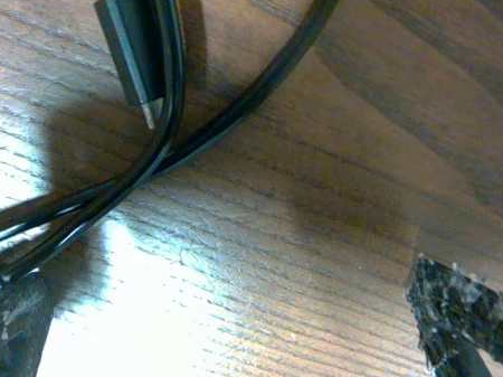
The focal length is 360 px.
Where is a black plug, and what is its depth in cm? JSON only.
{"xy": [125, 12], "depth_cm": 7.4}
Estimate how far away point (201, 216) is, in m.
0.094
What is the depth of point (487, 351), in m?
0.067
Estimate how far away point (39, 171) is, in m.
0.090
